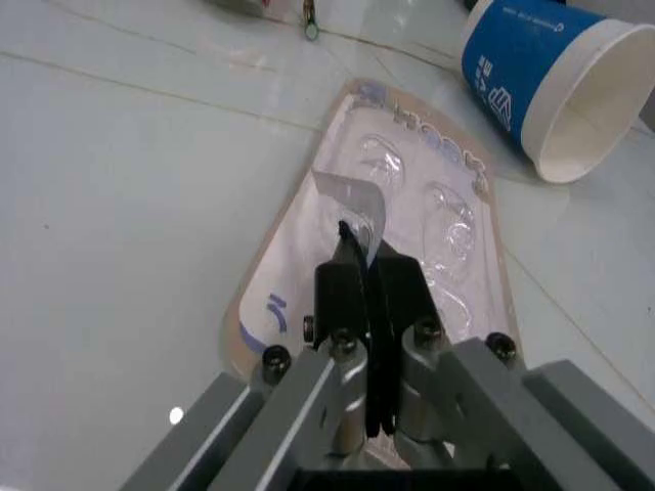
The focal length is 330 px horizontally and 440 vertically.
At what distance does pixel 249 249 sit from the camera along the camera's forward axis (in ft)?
0.448

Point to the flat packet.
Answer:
(399, 214)

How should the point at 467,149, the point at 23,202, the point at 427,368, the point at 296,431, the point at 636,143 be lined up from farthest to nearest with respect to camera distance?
the point at 636,143, the point at 467,149, the point at 23,202, the point at 427,368, the point at 296,431

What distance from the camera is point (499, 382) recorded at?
7.0 cm

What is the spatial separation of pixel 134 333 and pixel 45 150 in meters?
0.076

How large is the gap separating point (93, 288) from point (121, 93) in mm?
89

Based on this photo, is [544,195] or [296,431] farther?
[544,195]

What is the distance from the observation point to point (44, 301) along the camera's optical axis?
103 mm

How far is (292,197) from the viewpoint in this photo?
0.158 m

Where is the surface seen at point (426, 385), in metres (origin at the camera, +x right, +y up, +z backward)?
(0.027, -0.027, -0.088)

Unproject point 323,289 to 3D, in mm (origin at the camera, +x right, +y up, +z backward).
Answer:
(0, -10, -107)

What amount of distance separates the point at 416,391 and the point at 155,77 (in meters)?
0.175

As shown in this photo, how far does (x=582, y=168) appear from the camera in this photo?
26.1 cm

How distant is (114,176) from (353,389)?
11.7cm

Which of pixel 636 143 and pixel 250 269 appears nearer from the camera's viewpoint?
pixel 250 269

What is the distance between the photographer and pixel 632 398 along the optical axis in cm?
15.8

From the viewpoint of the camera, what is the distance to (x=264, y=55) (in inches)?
8.82

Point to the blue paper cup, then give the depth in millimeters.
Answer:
(532,78), 223 millimeters

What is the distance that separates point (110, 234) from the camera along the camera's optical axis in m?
0.122
